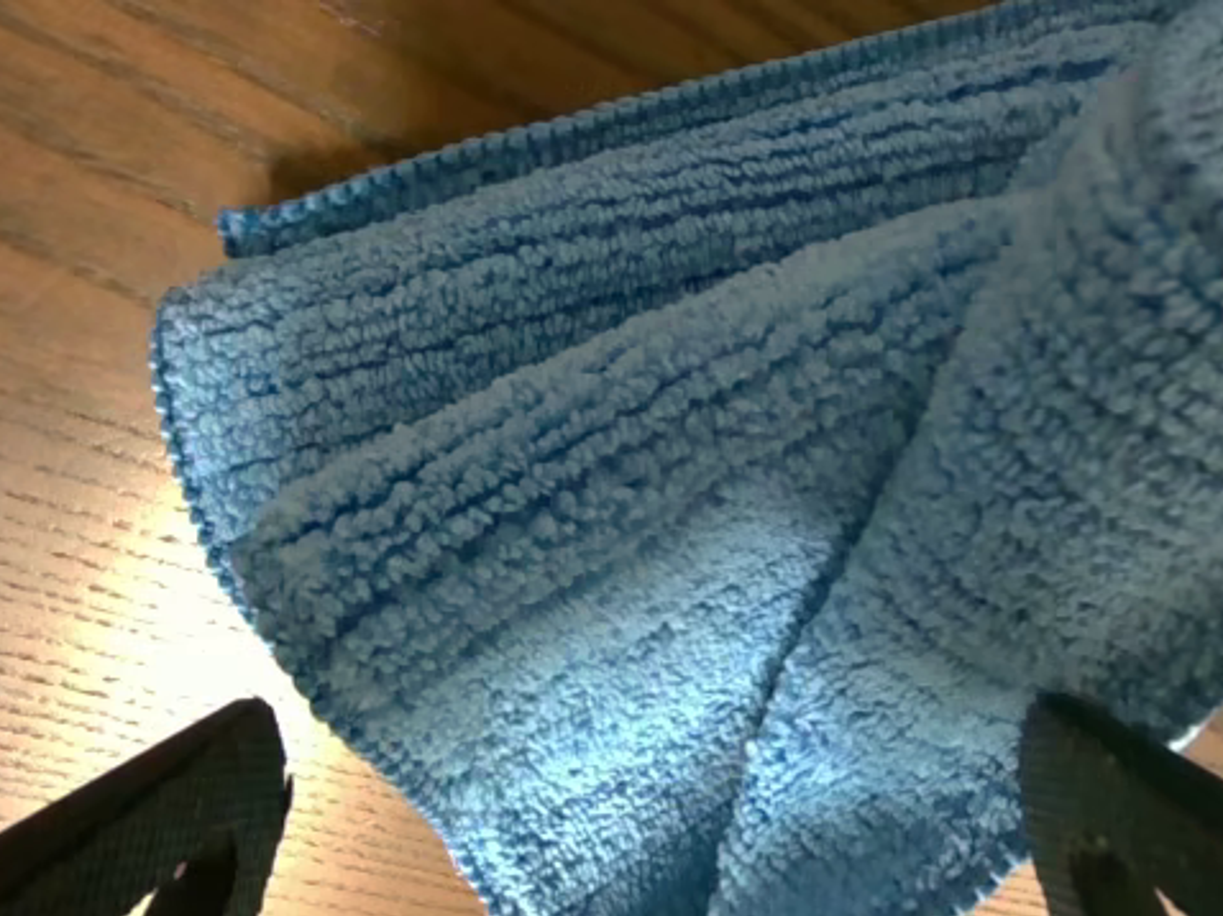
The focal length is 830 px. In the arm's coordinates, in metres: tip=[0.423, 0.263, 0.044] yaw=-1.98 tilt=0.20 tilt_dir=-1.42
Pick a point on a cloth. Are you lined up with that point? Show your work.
Cloth: pixel (827, 400)
Going straight down, the gripper lands at: (588, 560)
Offset right in the image ~ 0.028 m
Offset up in the image ~ 0.037 m
Image right, in the arm's axes = (cos(yaw), sin(yaw)) = (cos(-1.98), sin(-1.98)) = (-0.398, -0.917)
Image up, in the arm's axes = (-sin(yaw), cos(yaw)) = (0.917, -0.398)
Move = offset right * image right + offset up * image up = 0.028 * (-0.398, -0.917) + 0.037 * (0.917, -0.398) = (0.023, -0.040) m
Target = tip + move = (0.423, 0.263) + (0.023, -0.040) = (0.446, 0.223) m
Length of the move = sqrt(0.023**2 + (-0.040)**2) = 0.046 m
Lined up (within 0.02 m)? 0.046 >= 0.02, so no
